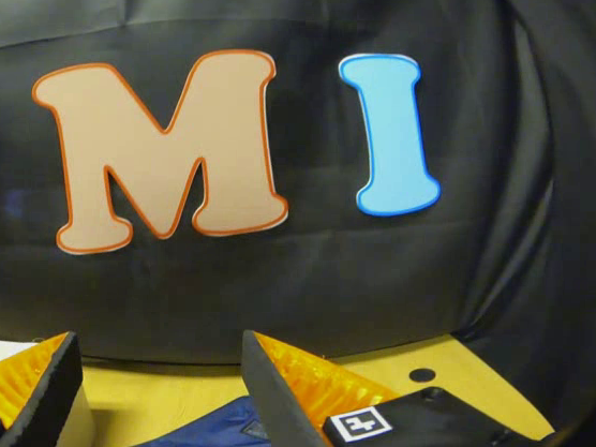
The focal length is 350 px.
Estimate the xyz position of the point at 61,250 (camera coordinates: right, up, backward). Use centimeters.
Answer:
(-36.2, -5.7, -44.4)

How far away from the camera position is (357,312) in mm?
650

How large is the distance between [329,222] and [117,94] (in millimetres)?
395

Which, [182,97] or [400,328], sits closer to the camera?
[182,97]

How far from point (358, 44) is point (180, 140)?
0.332 m

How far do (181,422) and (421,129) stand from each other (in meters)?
0.669

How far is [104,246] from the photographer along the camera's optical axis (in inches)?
18.24

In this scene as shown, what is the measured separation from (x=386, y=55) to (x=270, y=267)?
17.07 inches

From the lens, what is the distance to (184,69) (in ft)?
1.368

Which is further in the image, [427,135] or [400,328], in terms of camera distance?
[400,328]

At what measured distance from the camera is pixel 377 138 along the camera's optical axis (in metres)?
0.525

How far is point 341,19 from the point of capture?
1.513 ft

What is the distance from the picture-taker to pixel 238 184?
50.2 cm

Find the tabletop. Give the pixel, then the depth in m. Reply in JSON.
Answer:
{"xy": [168, 392], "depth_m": 0.543}

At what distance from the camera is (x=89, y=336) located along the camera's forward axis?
52.2 cm

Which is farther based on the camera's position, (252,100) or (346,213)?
(346,213)

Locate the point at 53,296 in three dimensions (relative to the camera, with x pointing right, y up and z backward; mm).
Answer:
(-397, -155, -462)

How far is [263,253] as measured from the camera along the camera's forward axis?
553 mm
